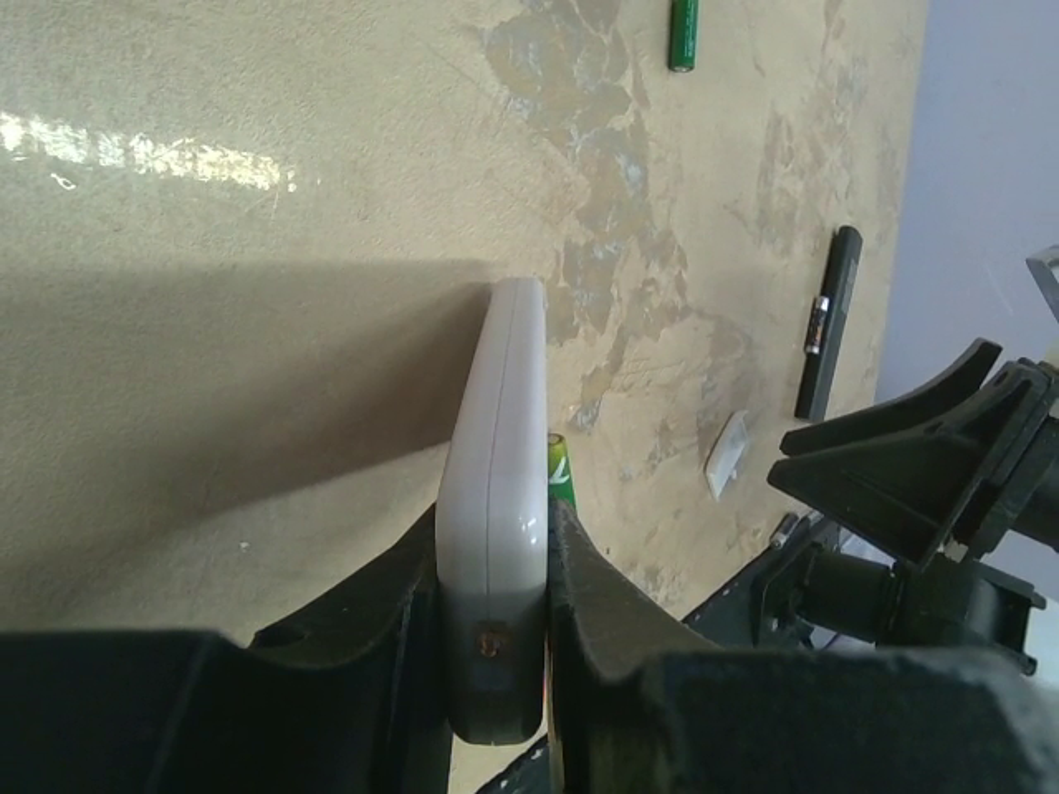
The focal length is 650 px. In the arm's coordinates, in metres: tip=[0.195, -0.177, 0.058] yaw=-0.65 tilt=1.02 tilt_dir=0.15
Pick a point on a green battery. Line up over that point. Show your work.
Green battery: pixel (689, 37)
Going straight down, the gripper lands at: (364, 463)
Offset right in the picture ~ 0.161 m
Offset up in the picture ~ 0.154 m
Picture right, in the arm's axes = (cos(yaw), sin(yaw)) = (cos(-0.65), sin(-0.65)) = (0.796, -0.605)
Picture up, in the arm's axes = (-sin(yaw), cos(yaw)) = (0.605, 0.796)
Move = offset right * picture right + offset up * picture up = 0.161 * (0.796, -0.605) + 0.154 * (0.605, 0.796) = (0.221, 0.025) m
Goal = tip + move = (0.195, -0.177) + (0.221, 0.025) = (0.416, -0.152) m
Distance to move = sqrt(0.221**2 + 0.025**2) = 0.222 m
Lined up before moving (within 0.02 m)? 0.222 >= 0.02, so no
